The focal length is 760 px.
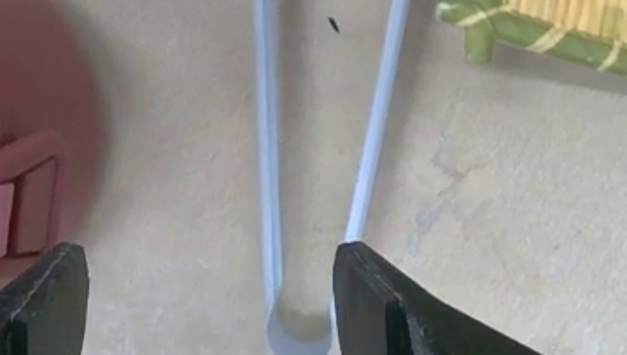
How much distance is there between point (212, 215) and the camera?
271 millimetres

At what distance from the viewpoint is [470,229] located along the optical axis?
26.3 centimetres

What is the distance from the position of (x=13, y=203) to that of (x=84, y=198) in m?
0.092

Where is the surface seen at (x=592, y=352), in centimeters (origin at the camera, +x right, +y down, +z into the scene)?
(9.1, 5.7, 26.4)

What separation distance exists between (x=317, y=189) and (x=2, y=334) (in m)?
0.175

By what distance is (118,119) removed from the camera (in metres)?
0.271

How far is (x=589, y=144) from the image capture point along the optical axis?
0.256 m

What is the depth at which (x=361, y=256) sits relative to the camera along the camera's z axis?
0.143 metres

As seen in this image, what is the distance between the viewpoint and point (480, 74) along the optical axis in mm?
256

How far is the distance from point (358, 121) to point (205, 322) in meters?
0.091

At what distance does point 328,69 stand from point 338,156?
1.19 inches

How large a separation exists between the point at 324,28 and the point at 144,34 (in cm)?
6.4

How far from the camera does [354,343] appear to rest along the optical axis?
13.4cm

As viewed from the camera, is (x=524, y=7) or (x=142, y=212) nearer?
(x=524, y=7)

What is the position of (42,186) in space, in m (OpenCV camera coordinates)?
(-0.069, 0.002, 0.188)

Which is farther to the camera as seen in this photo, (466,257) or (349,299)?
(466,257)

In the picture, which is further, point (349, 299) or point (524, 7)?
point (524, 7)

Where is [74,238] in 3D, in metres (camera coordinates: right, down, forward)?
(-0.088, 0.023, 0.272)

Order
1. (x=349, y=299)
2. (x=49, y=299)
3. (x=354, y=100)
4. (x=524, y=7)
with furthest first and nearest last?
(x=354, y=100) → (x=524, y=7) → (x=349, y=299) → (x=49, y=299)

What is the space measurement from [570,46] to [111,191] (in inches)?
6.35

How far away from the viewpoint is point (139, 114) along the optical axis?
10.61 inches

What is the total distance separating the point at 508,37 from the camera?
0.229m

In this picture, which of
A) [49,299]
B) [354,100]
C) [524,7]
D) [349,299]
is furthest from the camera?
[354,100]
